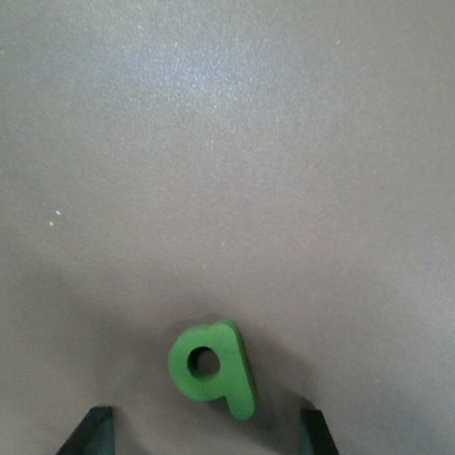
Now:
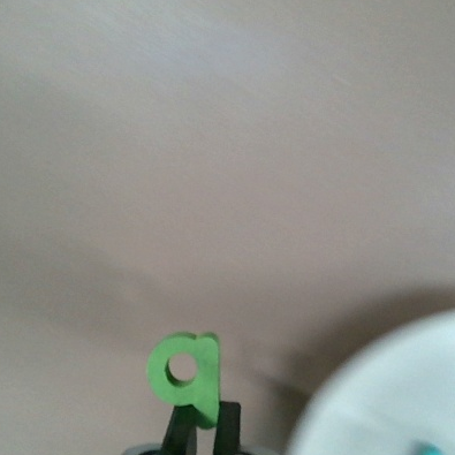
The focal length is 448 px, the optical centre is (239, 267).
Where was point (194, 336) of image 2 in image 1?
moved
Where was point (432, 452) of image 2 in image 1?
out of view
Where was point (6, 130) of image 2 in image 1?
out of view
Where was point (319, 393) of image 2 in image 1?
out of view
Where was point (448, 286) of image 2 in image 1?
out of view
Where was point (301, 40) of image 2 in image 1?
out of view
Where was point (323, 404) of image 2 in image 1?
out of view
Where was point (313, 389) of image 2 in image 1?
out of view
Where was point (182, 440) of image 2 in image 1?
on the gripper
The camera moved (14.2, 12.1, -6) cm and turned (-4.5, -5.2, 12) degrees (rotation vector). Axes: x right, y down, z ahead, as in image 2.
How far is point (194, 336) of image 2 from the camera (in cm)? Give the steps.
Match in image 1: it moved, so can't triangulate
Estimated depth: about 15.9 cm
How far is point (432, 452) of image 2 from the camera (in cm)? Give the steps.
Match in image 1: out of view, so can't triangulate
Estimated depth: about 22.6 cm
